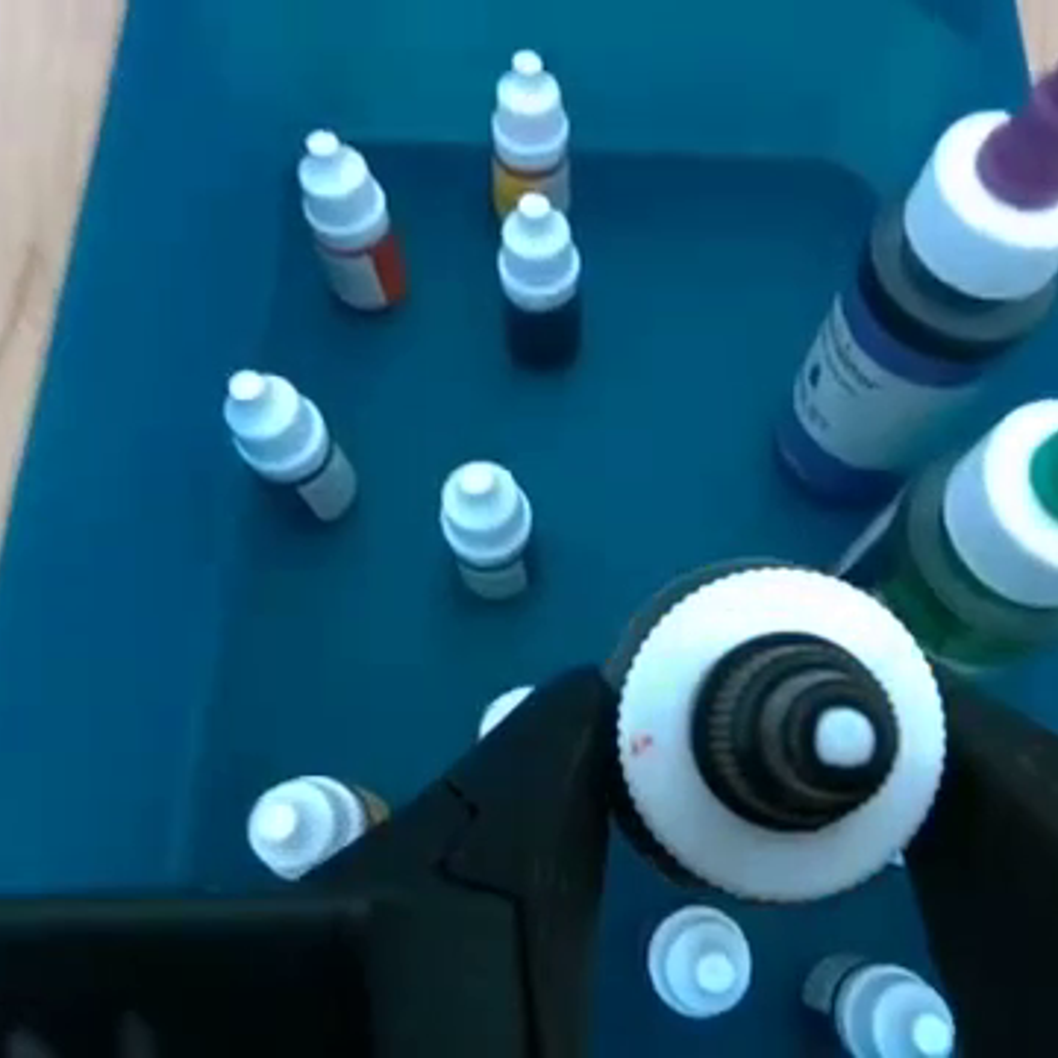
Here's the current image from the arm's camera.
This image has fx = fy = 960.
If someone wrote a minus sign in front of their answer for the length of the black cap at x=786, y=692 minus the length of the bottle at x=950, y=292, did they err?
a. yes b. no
b. no

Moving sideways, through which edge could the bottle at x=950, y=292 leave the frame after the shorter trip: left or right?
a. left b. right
b. right

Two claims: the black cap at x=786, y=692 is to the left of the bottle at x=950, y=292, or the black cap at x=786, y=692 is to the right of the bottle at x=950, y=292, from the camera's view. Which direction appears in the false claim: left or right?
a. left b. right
b. right

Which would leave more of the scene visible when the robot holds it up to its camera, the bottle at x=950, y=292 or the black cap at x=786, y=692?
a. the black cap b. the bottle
a. the black cap

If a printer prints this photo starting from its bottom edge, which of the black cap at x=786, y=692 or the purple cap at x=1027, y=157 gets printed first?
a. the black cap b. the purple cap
a. the black cap

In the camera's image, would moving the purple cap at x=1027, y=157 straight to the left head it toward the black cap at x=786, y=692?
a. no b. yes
b. yes

